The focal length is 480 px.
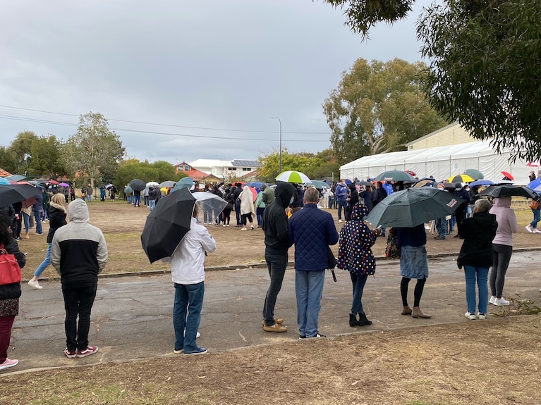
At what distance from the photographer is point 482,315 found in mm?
6841

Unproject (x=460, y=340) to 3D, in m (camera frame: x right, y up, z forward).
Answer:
(2.21, -1.61, 5.66)

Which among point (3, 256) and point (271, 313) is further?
point (271, 313)

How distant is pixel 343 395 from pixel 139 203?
37.4 meters

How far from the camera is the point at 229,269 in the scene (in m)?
11.1

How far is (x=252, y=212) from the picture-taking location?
1888 cm

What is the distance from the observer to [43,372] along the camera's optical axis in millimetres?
4795

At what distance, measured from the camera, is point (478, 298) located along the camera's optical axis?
7.47m

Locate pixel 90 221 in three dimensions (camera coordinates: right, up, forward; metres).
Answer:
(-8.67, -0.92, 23.13)

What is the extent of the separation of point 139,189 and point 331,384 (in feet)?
115

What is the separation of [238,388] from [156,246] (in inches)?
68.1

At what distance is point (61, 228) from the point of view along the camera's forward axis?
17.5 feet

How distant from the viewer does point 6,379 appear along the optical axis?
4599 millimetres

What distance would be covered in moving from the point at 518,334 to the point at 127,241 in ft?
42.0

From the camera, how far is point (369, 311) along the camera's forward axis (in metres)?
7.33

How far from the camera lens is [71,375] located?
4.64 m

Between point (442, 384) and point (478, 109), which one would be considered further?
point (478, 109)

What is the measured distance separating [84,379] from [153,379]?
2.14 ft

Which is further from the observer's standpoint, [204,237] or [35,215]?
[35,215]

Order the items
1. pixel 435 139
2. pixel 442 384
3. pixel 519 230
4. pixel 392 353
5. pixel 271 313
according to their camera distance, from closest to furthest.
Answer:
1. pixel 442 384
2. pixel 392 353
3. pixel 271 313
4. pixel 519 230
5. pixel 435 139

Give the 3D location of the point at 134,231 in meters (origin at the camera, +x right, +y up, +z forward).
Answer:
(-5.47, -1.16, 19.31)

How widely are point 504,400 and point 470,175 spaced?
19.2 m

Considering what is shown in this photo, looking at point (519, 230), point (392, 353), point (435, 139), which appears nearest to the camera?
point (392, 353)
